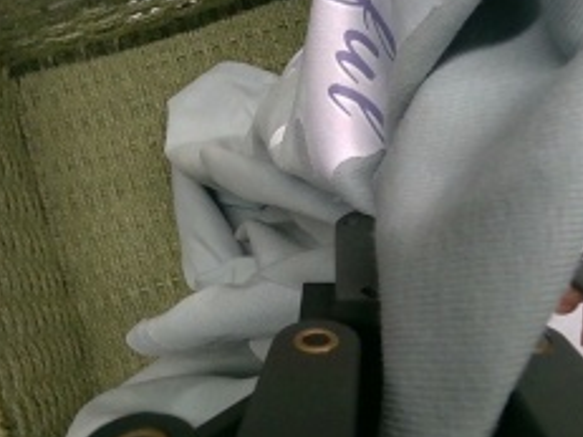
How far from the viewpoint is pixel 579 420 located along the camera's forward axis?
2.28 inches

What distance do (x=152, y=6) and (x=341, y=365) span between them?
35.9cm

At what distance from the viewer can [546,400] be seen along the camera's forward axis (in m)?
0.06

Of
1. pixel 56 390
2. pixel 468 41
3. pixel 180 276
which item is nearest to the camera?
pixel 468 41

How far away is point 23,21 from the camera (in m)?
0.36

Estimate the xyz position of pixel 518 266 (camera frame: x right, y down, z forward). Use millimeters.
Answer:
(27, 6, 63)

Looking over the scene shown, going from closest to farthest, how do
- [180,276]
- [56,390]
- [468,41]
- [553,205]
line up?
[553,205]
[468,41]
[56,390]
[180,276]

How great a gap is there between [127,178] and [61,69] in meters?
0.09

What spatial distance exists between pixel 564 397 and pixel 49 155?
414 mm

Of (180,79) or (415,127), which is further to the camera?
(180,79)

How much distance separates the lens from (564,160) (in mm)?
63

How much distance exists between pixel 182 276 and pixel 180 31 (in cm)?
18.0

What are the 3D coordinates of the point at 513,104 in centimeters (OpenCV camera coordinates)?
(3.1, -1.6, 7.4)

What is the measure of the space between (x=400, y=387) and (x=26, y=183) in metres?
0.38

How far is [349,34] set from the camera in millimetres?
125

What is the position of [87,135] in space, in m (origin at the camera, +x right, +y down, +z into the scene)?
(-0.148, -0.061, 0.413)

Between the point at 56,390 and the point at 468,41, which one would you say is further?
the point at 56,390

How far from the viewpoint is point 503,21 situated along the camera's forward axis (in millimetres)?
80

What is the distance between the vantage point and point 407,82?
0.288 feet

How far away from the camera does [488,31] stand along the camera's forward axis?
81mm

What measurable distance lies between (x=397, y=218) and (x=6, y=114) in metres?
0.39

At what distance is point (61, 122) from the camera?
414mm

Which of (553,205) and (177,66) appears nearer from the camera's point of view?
(553,205)
